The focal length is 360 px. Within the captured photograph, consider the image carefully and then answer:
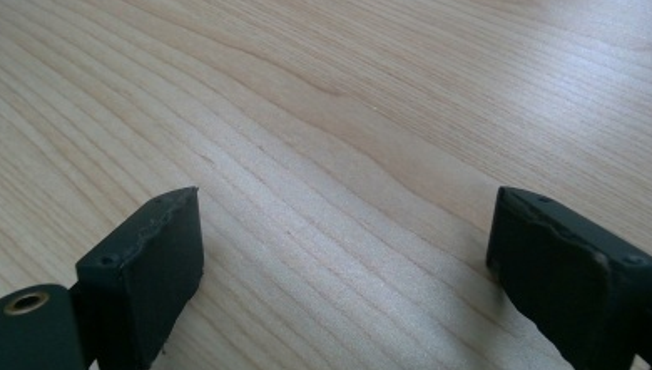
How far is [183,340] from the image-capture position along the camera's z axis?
92mm

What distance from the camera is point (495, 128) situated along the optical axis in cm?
12.6

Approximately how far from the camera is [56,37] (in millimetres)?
145

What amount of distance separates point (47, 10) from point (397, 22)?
15.1 centimetres

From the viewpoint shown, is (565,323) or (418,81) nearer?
(565,323)

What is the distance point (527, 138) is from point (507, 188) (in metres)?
0.051

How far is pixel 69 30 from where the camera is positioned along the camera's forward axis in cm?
14.7

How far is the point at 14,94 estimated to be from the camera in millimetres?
130

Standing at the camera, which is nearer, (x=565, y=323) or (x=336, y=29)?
(x=565, y=323)

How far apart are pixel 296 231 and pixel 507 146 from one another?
7.5 cm

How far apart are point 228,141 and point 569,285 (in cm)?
10.0

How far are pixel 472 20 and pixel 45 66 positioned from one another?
17.2 centimetres

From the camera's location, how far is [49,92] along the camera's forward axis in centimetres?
13.1

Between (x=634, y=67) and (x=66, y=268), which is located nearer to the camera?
(x=66, y=268)

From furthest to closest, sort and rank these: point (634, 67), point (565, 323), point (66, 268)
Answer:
point (634, 67) > point (66, 268) > point (565, 323)

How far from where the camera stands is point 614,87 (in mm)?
136

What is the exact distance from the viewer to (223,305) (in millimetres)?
96

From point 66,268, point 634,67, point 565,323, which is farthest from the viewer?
point 634,67

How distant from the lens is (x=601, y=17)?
15.5 cm

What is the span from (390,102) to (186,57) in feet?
0.265

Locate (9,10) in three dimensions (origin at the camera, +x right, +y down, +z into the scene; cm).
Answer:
(-13.7, -7.5, 15.3)

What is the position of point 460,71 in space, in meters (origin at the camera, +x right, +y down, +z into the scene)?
(0.051, -0.043, 0.139)

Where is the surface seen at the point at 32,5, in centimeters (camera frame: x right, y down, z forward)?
(-12.9, -7.9, 15.5)
